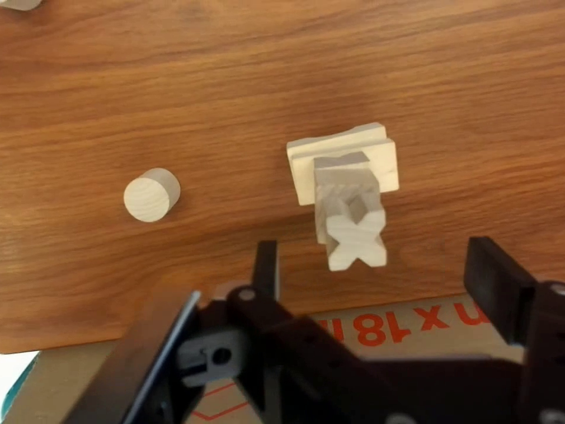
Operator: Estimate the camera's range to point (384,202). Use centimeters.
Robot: ~30.2 cm.
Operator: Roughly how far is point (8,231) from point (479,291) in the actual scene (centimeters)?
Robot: ~31.7 cm.
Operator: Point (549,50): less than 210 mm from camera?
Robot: No.
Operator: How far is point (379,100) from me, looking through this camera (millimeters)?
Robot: ~280 mm.
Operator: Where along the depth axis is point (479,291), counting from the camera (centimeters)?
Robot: ~15.5 cm.
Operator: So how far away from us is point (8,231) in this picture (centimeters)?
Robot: ~32.2 cm.
